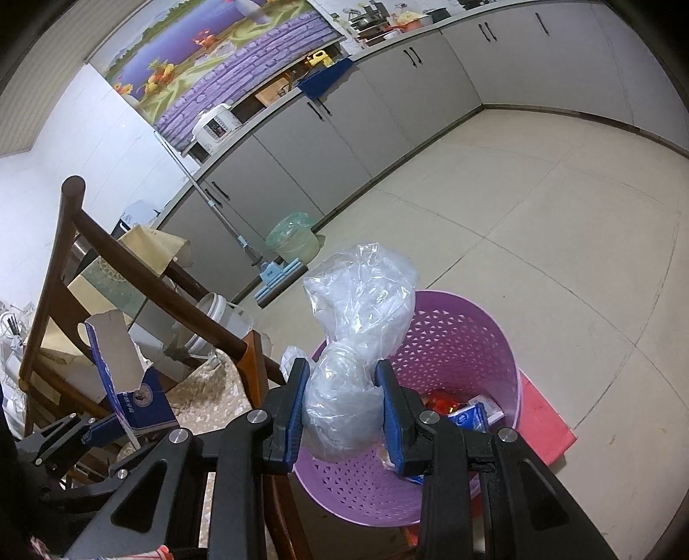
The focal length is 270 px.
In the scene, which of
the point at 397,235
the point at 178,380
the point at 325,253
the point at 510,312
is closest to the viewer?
the point at 510,312

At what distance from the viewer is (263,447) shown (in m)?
0.068

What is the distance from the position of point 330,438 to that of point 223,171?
4.808 ft

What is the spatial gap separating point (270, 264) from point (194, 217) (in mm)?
527

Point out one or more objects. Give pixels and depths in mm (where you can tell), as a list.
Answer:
- green-lined bin [293,241]: 1315 mm
- purple mesh trash basket [465,345]
- mop [267,276]: 1330 mm
- crumpled clear plastic bag [358,332]
- box [129,384]: 103 mm
- red mat [547,431]: 255 mm

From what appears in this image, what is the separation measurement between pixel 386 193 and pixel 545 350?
45.27 inches

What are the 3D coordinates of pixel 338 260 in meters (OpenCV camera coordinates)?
(-0.001, -0.021, 0.153)

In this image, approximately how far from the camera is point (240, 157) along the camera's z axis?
120.0cm

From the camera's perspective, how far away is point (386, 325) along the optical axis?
0.397 feet

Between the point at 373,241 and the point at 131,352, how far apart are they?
1.102 m

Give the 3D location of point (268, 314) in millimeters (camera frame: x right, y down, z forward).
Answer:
(-356, 89, 1302)

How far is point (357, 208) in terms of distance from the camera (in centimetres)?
144.5

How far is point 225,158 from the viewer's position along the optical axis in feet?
3.842

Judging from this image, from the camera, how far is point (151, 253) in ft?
2.837

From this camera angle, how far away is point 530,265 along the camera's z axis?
1.986 ft

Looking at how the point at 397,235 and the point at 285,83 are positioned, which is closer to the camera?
the point at 397,235

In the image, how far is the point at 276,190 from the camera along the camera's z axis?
4.464 ft

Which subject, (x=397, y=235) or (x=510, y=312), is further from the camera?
(x=397, y=235)
